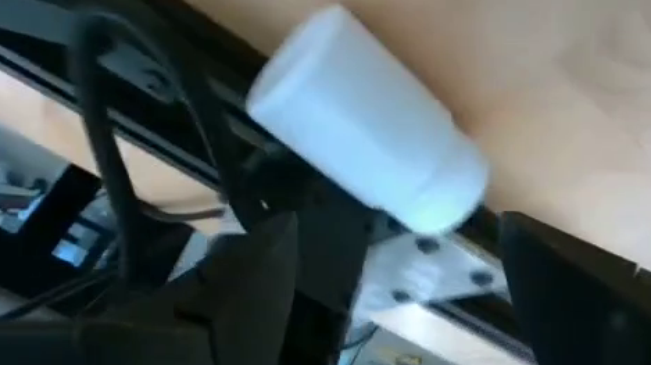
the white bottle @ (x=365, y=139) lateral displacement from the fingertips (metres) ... left 0.007
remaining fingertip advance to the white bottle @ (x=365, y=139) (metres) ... 0.023
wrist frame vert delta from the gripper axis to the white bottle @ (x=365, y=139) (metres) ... up 0.015
